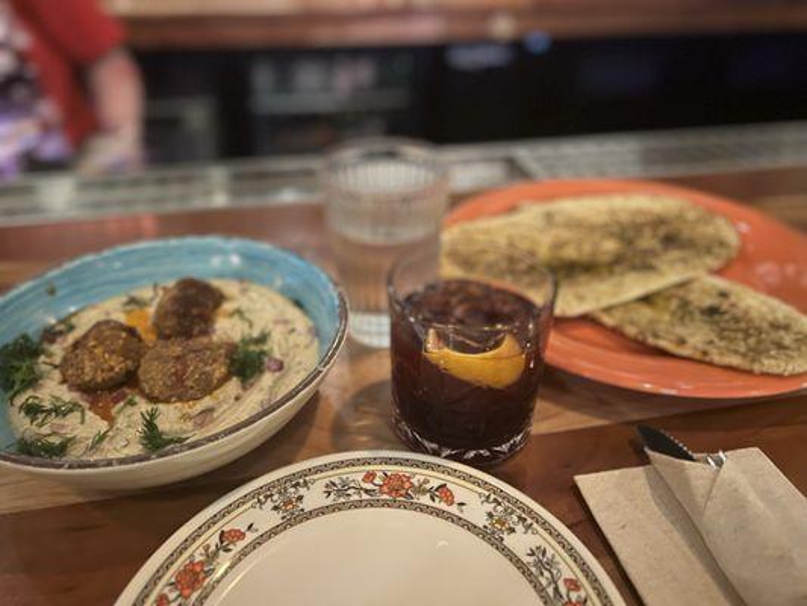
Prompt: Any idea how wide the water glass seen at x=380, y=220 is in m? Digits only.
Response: 0.071

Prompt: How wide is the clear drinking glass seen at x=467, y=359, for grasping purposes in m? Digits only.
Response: 0.071

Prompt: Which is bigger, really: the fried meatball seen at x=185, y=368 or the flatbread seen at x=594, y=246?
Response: flatbread

